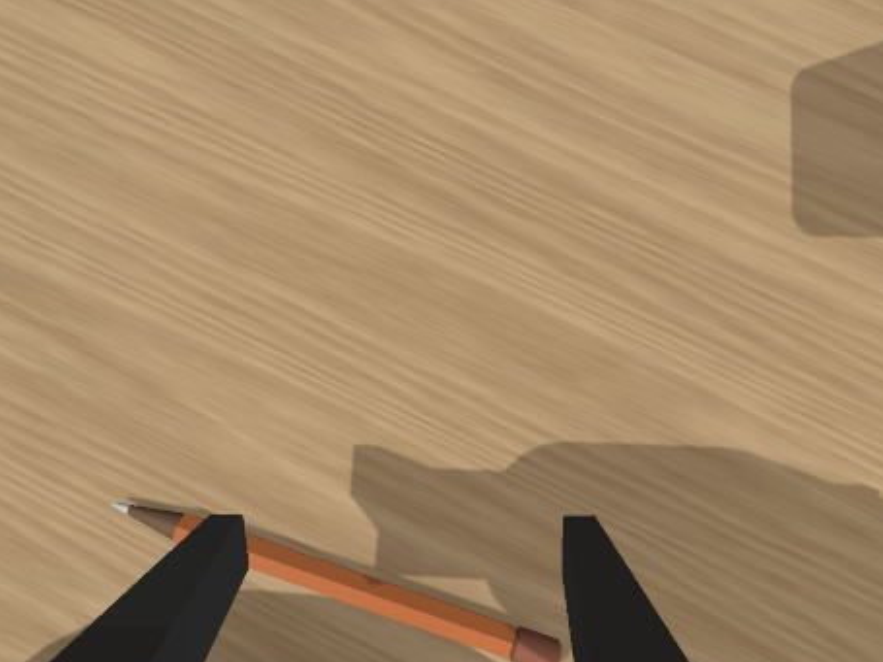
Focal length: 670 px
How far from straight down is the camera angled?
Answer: About 14°
